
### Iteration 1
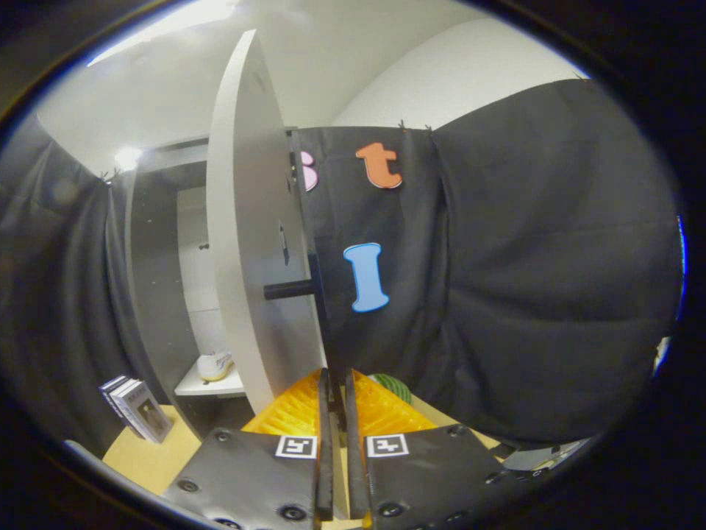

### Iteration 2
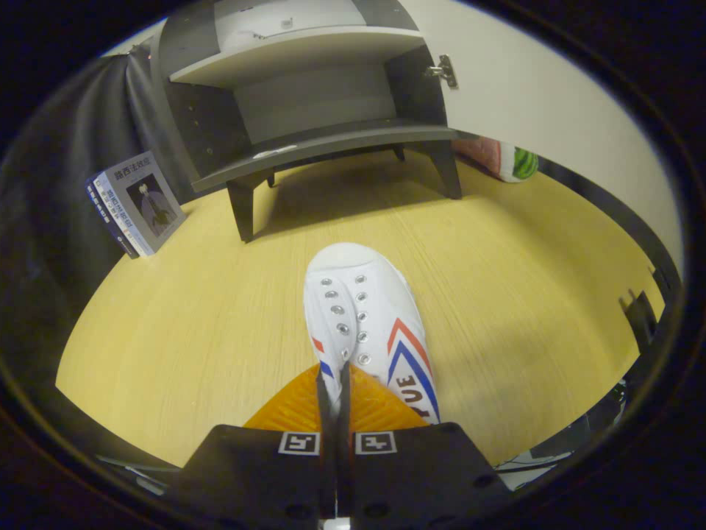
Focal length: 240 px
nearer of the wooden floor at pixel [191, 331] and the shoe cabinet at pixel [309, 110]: the wooden floor
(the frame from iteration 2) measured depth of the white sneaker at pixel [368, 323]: 0.16 metres
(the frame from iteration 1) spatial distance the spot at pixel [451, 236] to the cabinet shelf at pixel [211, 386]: 1.14 metres
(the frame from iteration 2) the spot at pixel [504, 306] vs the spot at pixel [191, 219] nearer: the spot at pixel [504, 306]
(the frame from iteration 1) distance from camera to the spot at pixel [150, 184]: 0.40 metres
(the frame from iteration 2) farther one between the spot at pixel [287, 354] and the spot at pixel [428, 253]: the spot at pixel [428, 253]
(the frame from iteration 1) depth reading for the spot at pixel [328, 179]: 0.97 metres
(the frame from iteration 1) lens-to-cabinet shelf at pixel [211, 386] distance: 0.39 metres
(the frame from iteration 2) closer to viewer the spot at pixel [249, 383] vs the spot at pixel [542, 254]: the spot at pixel [249, 383]
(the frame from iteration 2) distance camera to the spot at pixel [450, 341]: 0.18 metres
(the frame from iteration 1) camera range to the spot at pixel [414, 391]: 1.10 metres
